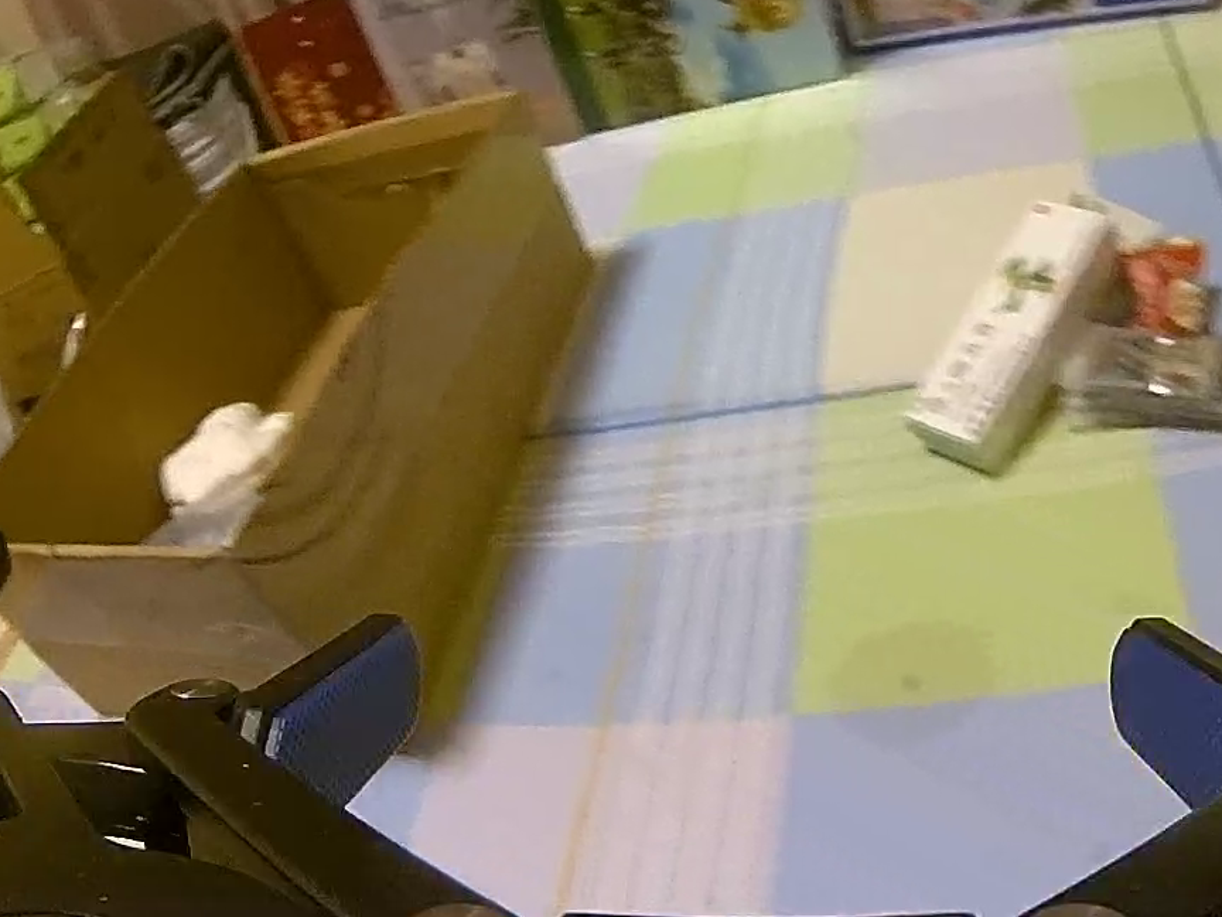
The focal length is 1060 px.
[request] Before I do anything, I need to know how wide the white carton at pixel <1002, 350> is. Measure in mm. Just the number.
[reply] 45
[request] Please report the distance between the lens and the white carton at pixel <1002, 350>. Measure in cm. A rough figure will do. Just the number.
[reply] 44
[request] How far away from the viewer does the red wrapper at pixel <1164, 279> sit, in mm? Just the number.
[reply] 456
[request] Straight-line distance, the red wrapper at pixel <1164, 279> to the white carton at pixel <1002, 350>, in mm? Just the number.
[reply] 89
